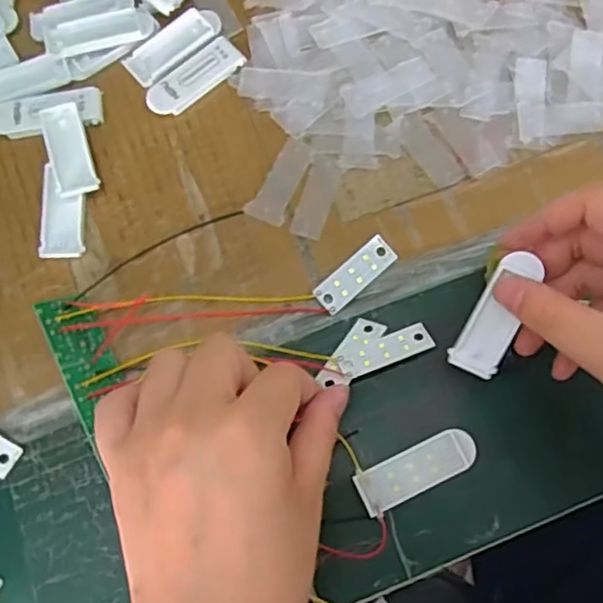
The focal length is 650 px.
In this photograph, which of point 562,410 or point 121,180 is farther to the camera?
point 121,180

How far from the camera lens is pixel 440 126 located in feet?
1.16

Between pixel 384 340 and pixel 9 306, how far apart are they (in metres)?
0.19

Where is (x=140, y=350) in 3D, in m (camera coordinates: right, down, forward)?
(-0.079, 0.024, 0.324)

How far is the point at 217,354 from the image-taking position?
0.27 m

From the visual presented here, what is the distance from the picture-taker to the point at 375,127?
1.149ft

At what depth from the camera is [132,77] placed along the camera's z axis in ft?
1.20

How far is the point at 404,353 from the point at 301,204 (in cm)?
9.7

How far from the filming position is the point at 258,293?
1.083ft

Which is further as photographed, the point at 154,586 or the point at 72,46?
the point at 72,46

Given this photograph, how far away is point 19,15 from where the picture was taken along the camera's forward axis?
38.4cm

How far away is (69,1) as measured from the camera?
38.4 centimetres

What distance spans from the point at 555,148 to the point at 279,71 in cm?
15.5

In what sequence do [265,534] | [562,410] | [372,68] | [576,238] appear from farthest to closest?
[372,68] > [562,410] > [576,238] > [265,534]

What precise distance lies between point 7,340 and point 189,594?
17.7 cm

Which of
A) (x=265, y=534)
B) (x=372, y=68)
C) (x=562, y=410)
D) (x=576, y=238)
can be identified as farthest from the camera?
(x=372, y=68)

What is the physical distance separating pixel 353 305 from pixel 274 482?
124 millimetres

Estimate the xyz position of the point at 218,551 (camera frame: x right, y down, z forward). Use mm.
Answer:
(-27, 83, 216)

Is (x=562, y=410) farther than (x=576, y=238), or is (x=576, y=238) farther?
(x=562, y=410)

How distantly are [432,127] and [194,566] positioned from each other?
0.828 feet

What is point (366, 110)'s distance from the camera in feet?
1.13

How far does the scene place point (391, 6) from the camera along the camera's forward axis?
0.36m

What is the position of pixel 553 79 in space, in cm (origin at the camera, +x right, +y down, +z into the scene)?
(13.8, -12.1, 34.9)
